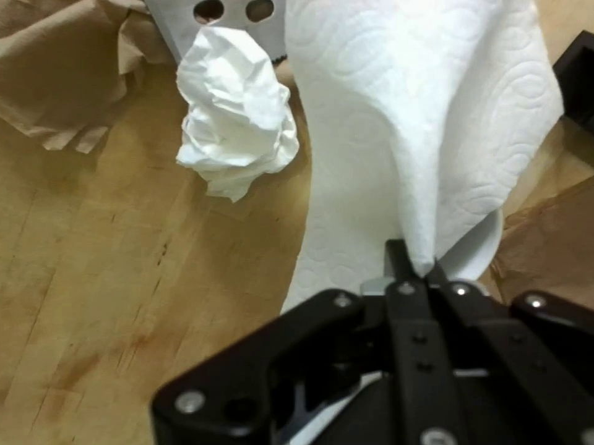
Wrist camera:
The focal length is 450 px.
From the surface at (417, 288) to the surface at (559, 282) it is 31.9 centimetres.
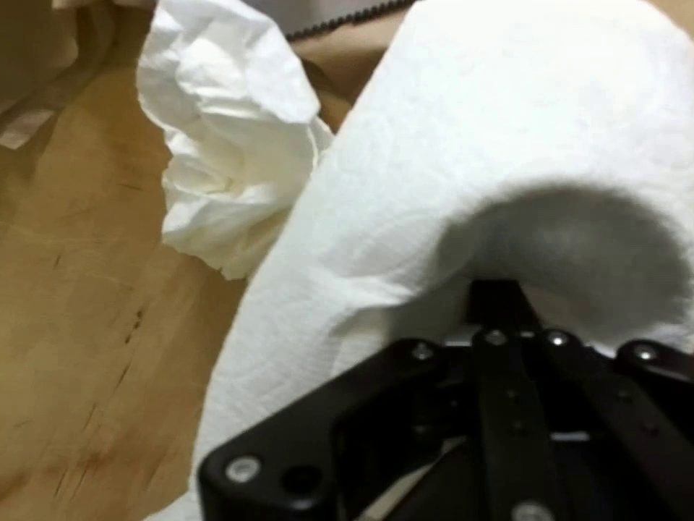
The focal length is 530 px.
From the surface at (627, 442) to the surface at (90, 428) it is 23.6 centimetres.
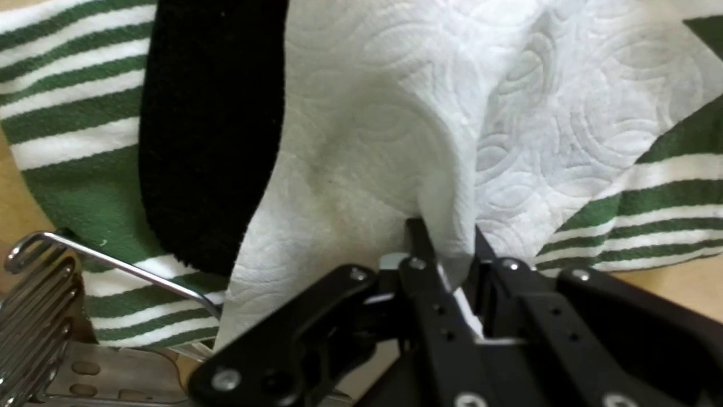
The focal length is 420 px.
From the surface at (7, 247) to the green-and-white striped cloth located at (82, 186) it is 7.8 centimetres.
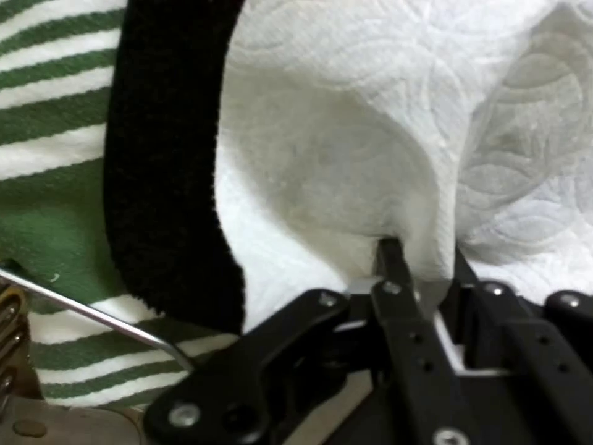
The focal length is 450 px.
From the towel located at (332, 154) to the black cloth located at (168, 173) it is 6.8 centimetres.
